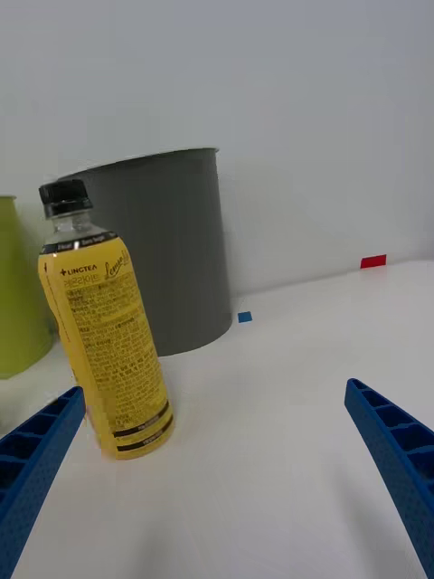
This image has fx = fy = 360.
Input: What is the 3D position of the yellow-labelled plastic bottle relative to the camera, given as x, y, z in cm with axes x right, y down, z forward?
Output: (-7.3, 4.0, 24.2)
